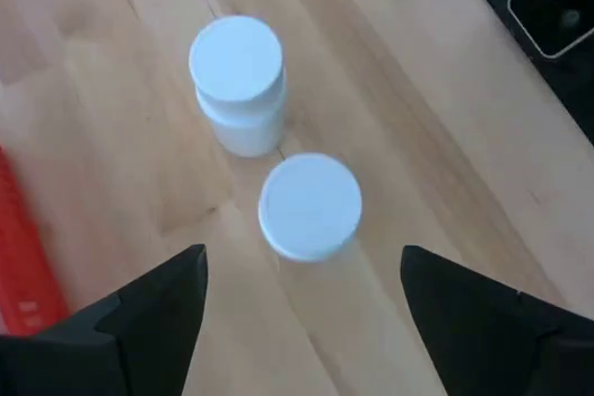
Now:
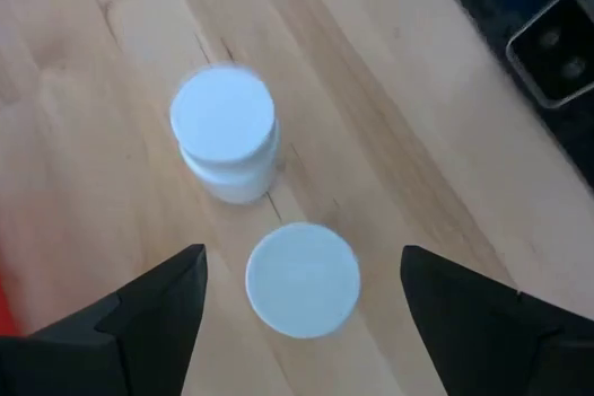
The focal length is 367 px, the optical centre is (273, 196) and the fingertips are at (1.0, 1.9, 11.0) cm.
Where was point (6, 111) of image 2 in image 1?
[35, 76]
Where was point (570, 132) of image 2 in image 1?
[568, 83]
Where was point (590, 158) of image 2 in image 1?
[587, 107]
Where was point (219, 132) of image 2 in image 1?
[232, 74]
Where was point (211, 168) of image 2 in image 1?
[224, 110]
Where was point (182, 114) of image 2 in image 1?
[200, 57]
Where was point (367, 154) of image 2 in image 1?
[370, 107]
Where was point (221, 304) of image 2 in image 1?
[235, 244]
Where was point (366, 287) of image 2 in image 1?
[366, 220]
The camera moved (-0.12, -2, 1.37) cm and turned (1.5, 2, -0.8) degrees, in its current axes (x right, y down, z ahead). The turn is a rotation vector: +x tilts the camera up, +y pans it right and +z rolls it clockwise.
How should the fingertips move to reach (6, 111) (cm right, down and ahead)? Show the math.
Same point in image 1: (35, 76)
Lens distortion: small
Corrected for the turn = (35, 76) rotated by (-1.5, -2, 0.8) degrees = (20, 80)
Parallax in y = 80 − 111 = -31 px
Pixels from centre = 80 − 196 = -116 px
Depth = (focal length × move down − pixels from centre × move ahead) / parallax = (367 × (-2) − (-116) × 1.37) / (-31) = (-734 − (-158.92)) / (-31) = -575.08 / (-31) = 18.6 cm
Right of the camera ≈ -13.7 cm
Down from the camera ≈ -4.4 cm
Offset = (right, down, depth) − fingertips = (-13.7, -4.4, 18.6) − (1.0, 1.9, 11.0) = (-14.7, -6.3, 7.6) cm
If I closed now, would that point be between the fingertips? no
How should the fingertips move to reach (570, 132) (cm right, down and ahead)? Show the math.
Same point in image 1: (568, 83)
Lens distortion: small
Corrected for the turn = (568, 83) rotated by (-1.5, -2, 0.8) degrees = (547, 100)
Parallax in y = 100 − 132 = -32 px
Pixels from centre = 100 − 196 = -96 px
Depth = (focal length × move down − pixels from centre × move ahead) / parallax = (367 × (-2) − (-96) × 1.37) / (-32) = (-734 − (-131.52)) / (-32) = -602.48 / (-32) = 18.8 cm
Right of the camera ≈ 15.5 cm
Down from the camera ≈ -3.3 cm
Offset = (right, down, depth) − fingertips = (15.5, -3.3, 18.8) − (1.0, 1.9, 11.0) = (14.5, -5.2, 7.8) cm
If I closed now, would that point be between the fingertips? no
